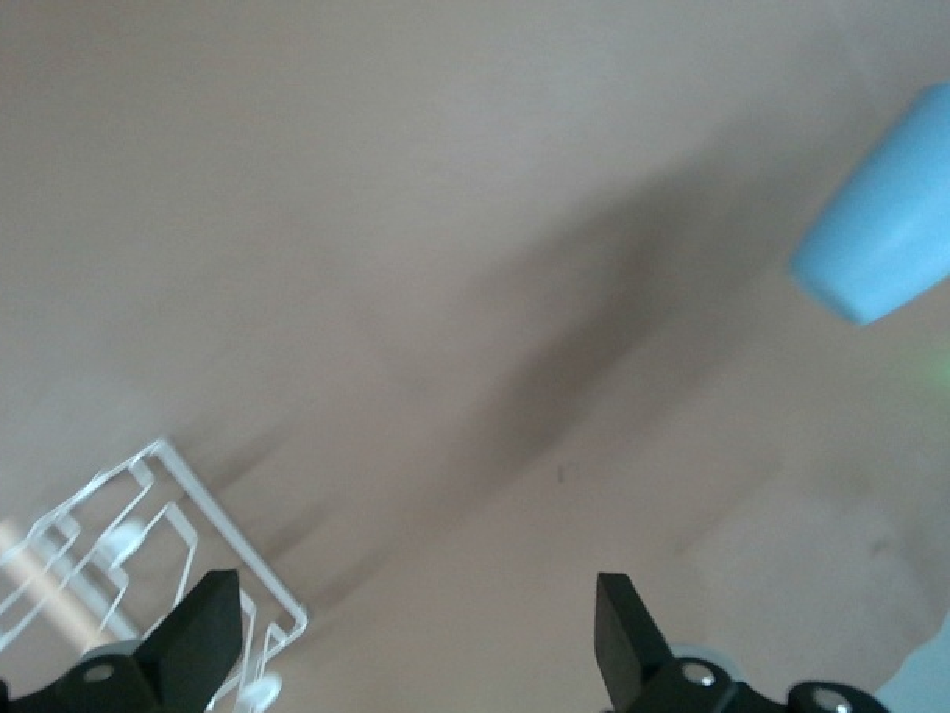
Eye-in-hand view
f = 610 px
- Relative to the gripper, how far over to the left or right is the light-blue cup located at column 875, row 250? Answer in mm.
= right by 283
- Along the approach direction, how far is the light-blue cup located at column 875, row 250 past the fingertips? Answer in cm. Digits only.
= 23.8
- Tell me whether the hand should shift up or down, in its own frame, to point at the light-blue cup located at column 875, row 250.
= up
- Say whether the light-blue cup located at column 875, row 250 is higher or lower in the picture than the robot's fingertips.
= higher
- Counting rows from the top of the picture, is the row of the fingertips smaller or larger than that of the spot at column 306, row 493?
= larger
